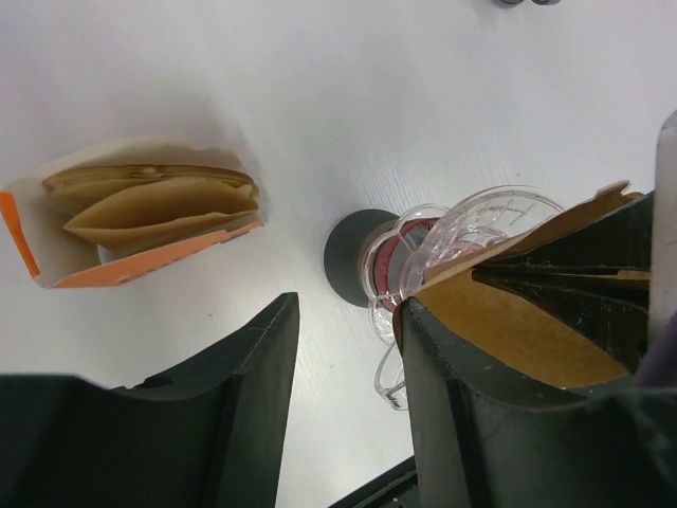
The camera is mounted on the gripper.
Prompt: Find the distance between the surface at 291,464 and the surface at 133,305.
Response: 0.201 m.

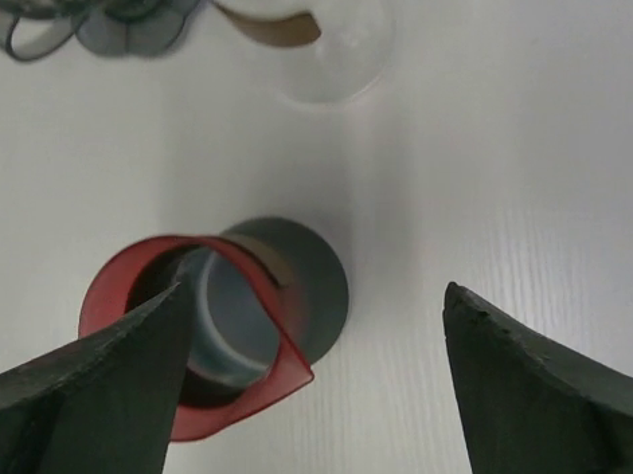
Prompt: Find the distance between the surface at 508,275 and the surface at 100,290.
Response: 0.204 m.

